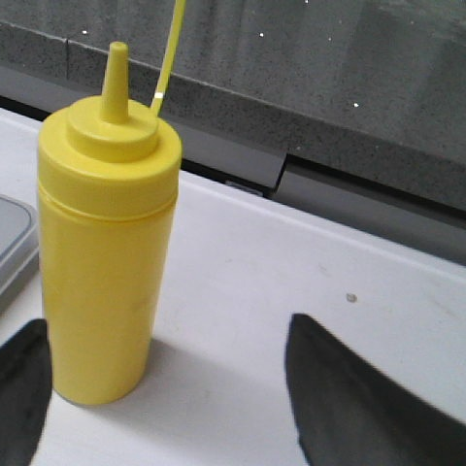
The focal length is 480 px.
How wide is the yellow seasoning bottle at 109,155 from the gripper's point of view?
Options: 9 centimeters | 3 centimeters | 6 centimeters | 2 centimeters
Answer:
6 centimeters
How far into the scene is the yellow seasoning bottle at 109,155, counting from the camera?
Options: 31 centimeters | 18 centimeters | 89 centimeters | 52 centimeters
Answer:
18 centimeters
